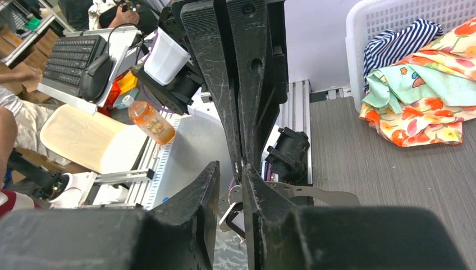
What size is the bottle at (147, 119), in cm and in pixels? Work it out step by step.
Actual span ≈ 20.2 cm
Opposite edges: (125, 97), (169, 141)
Span in pixels = sqrt((169 - 125)^2 + (141 - 97)^2) = 62 px
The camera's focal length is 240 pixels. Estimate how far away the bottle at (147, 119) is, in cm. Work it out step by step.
Depth = focal length * actual span / span in pixels = 240 * 20.2 / 62 = 78.2 cm
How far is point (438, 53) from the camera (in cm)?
49.7
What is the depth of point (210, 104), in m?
0.494
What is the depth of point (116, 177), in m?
0.842
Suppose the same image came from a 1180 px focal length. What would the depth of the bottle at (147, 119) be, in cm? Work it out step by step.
Depth = focal length * actual span / span in pixels = 1180 * 20.2 / 62 = 384.5 cm
